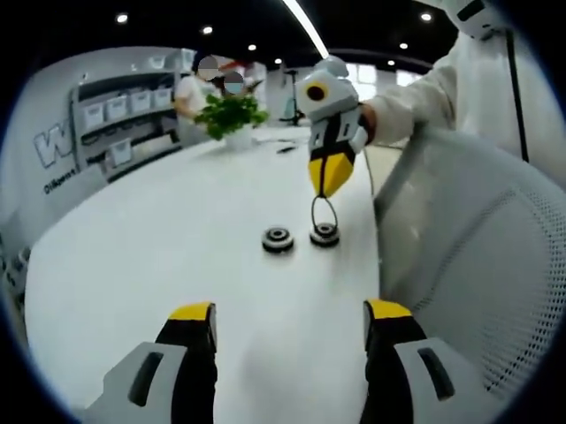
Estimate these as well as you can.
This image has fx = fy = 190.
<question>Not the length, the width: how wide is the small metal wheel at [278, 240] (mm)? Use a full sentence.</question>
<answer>A gripper closing on the small metal wheel at [278, 240] needs an opening of about 40 mm.</answer>
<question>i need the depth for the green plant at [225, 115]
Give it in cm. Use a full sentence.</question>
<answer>From where the picture was taken, the green plant at [225, 115] is about 74.5 cm away.</answer>
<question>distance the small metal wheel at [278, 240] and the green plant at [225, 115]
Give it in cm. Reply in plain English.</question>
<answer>Straight-line distance, the small metal wheel at [278, 240] to the green plant at [225, 115]: 76.4 cm.</answer>
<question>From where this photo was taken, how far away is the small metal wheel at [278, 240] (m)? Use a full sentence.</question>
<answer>The camera sees the small metal wheel at [278, 240] at a depth of 0.239 m.</answer>
